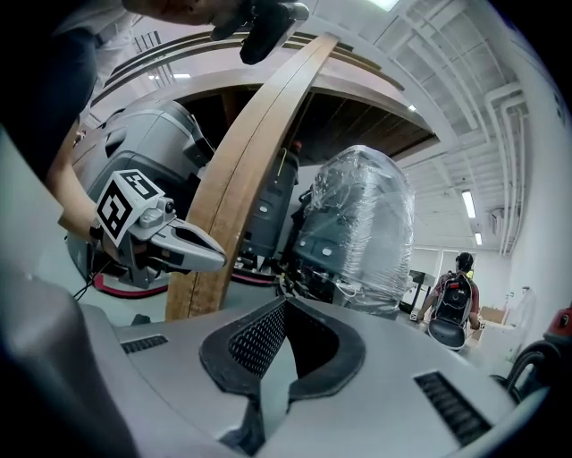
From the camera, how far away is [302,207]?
61.33 inches

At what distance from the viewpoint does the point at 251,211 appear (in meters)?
0.38

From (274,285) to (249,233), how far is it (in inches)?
18.33

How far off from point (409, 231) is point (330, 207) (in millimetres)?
537

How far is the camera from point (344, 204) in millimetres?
656

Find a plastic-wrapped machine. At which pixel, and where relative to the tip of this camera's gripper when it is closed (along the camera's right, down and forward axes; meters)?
[357,224], offset (0.327, -0.086, 0.475)

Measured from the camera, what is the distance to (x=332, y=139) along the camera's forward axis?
1.31 meters

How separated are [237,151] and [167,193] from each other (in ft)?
0.96

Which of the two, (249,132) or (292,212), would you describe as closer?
(249,132)

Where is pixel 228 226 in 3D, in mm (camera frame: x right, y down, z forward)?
(-151, -11, 326)

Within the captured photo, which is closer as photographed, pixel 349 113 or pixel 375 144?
pixel 349 113

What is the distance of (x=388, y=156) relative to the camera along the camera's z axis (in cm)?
195.4

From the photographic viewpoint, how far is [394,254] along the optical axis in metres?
0.59

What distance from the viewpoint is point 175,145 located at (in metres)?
0.33

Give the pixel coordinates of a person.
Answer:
(456, 295)

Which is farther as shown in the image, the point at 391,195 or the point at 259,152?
the point at 391,195

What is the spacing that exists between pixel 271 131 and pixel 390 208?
656 millimetres

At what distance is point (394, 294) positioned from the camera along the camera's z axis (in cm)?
59.7

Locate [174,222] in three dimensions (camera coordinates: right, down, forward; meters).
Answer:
(-0.182, -0.014, 0.180)
